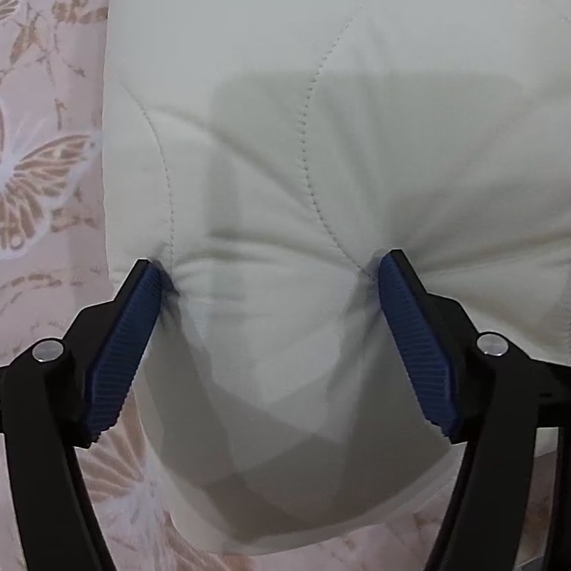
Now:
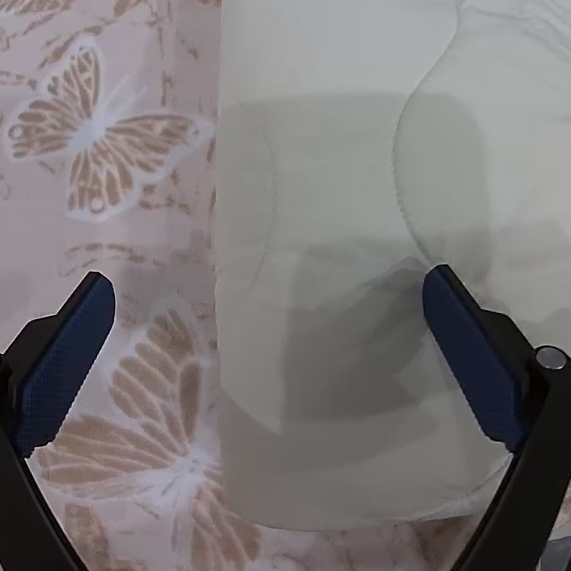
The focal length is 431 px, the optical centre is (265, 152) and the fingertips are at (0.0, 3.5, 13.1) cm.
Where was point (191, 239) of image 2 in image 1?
[101, 251]
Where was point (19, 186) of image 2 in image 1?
out of view
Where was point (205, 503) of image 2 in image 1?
[177, 530]
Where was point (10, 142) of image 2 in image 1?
out of view
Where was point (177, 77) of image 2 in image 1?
[69, 100]
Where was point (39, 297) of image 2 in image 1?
out of view
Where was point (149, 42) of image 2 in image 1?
[41, 76]
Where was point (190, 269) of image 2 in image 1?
[103, 282]
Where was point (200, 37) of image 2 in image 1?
[85, 56]
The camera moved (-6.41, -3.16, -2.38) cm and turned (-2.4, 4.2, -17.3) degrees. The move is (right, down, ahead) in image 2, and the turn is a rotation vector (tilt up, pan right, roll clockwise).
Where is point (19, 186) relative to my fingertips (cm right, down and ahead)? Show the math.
Same point in image 1: out of view, so can't triangulate
Depth by eye ≈ 20.3 cm
Right of the camera ≈ -13.1 cm
Down from the camera ≈ 1.8 cm
From the fingertips = (right, down, depth) - fingertips = (-13.1, 1.8, 20.3) - (0.0, 3.5, 13.1) = (-13.1, -1.7, 7.2) cm
Would the fingertips close on that exact spot? no
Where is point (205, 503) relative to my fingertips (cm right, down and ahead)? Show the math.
Same point in image 1: (177, 530)
Lens distortion: too large to triangulate
Depth by eye ≈ 15.3 cm
Right of the camera ≈ -2.9 cm
Down from the camera ≈ 16.7 cm
From the fingertips = (right, down, depth) - fingertips = (-2.9, 16.7, 15.3) - (0.0, 3.5, 13.1) = (-2.9, 13.2, 2.2) cm
Would the fingertips close on that exact spot? no
